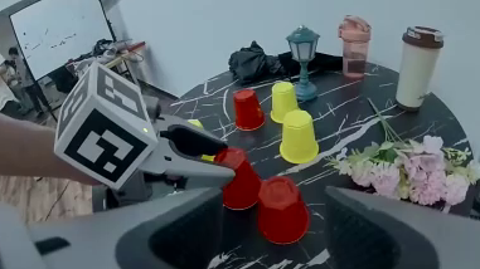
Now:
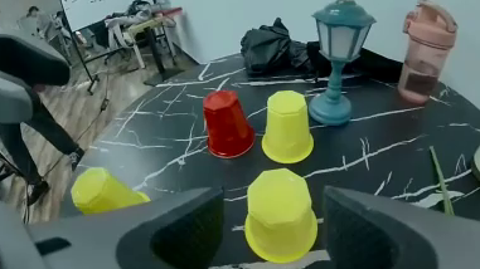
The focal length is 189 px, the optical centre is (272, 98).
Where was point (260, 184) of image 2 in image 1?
[287, 117]
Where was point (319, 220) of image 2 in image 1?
[317, 141]
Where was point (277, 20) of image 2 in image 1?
[253, 43]
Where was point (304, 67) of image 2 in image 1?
[279, 71]
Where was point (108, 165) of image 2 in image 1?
hidden
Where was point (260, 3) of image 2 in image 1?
[227, 29]
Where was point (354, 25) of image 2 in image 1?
[309, 41]
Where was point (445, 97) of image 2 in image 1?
[375, 72]
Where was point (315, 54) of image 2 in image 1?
[287, 61]
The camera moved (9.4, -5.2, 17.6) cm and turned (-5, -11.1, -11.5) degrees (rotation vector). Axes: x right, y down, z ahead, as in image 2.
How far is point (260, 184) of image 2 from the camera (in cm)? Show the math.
In image 1: (287, 117)
Lens distortion: small
With the camera's turn undone = (287, 117) rotated by (5, 11.1, 11.5) degrees = (322, 107)
Shift in y = 107 - 184 = -77 px
Pixels from centre = 107 - 98 = 9 px
Depth = (focal length · move down - pixels from centre · move ahead) / shift = (189 · (-5.2) - 9 · 17.6) / (-77) = (-982.8 - 158.4) / (-77) = -1141.2 / (-77) = 14.8 cm
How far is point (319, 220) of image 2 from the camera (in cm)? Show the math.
In image 1: (317, 141)
Lens distortion: too large to triangulate
Depth ≈ 18.0 cm
